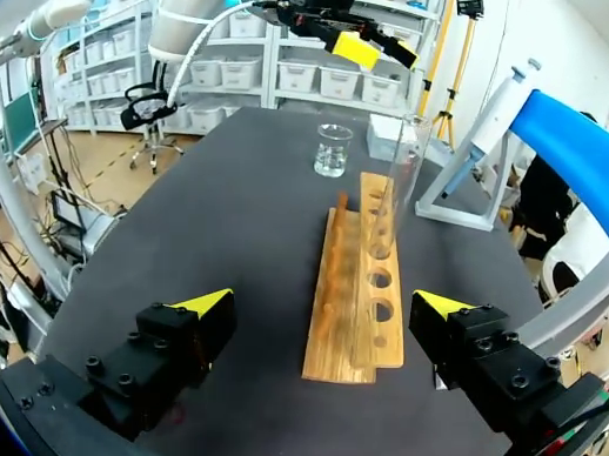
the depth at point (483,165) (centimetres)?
Point (483,165) sits about 218.2 centimetres away.
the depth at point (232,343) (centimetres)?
Point (232,343) sits about 22.4 centimetres away.
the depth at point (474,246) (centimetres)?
Point (474,246) sits about 34.3 centimetres away.
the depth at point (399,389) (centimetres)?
Point (399,389) sits about 19.4 centimetres away.
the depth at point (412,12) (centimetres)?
Point (412,12) sits about 108.7 centimetres away.
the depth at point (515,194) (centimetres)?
Point (515,194) sits about 159.4 centimetres away.
